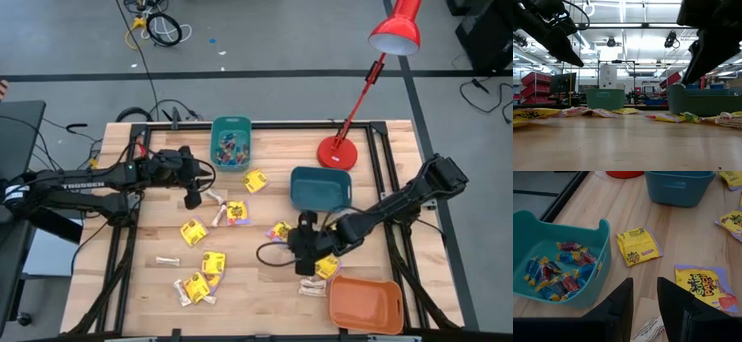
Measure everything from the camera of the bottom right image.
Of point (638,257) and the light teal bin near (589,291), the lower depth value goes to the light teal bin near (589,291).
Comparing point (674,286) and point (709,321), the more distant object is point (674,286).
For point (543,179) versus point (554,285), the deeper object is point (543,179).
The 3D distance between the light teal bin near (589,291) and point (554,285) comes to 88 mm.
